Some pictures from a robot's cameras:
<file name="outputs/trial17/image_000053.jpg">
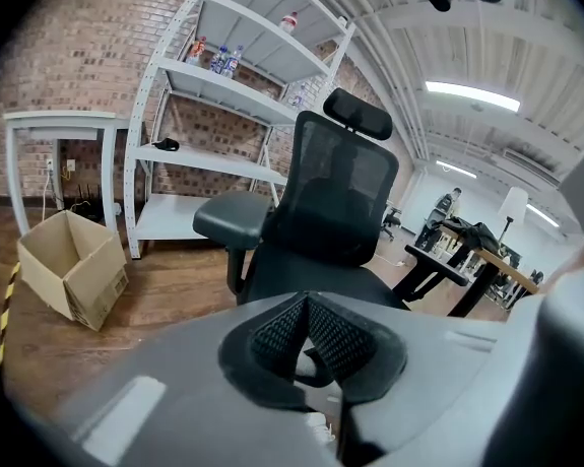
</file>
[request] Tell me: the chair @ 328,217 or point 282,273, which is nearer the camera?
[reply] Point 282,273
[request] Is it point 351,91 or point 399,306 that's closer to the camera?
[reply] Point 399,306
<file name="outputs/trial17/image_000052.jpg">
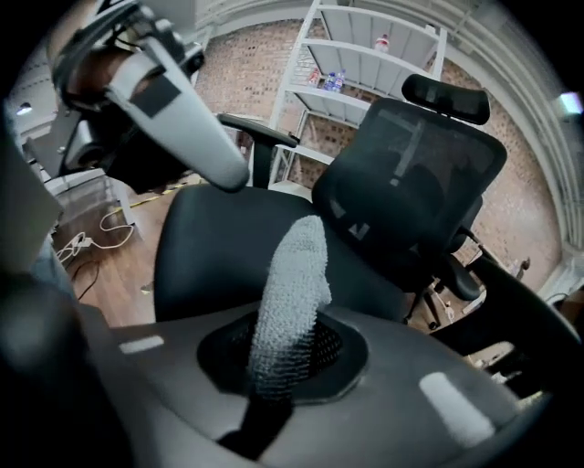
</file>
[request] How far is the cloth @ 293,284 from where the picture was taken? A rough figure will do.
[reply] 73 mm
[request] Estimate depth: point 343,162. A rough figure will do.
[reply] 434 mm
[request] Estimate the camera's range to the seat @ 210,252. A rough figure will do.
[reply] 177 mm
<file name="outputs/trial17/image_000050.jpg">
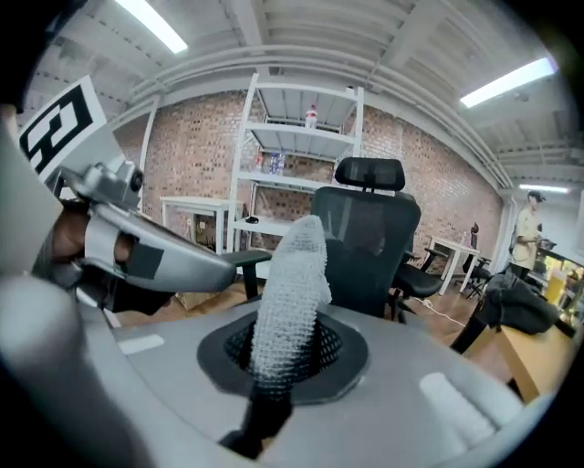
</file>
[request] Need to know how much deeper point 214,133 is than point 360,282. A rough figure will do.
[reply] 1033 mm
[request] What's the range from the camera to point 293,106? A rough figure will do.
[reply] 1164 mm
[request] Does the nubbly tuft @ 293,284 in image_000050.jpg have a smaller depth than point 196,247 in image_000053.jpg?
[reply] Yes
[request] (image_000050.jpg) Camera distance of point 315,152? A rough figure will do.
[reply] 1429 mm
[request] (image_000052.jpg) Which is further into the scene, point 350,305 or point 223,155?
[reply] Point 350,305
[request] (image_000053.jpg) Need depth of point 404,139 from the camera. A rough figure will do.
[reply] 2892 mm
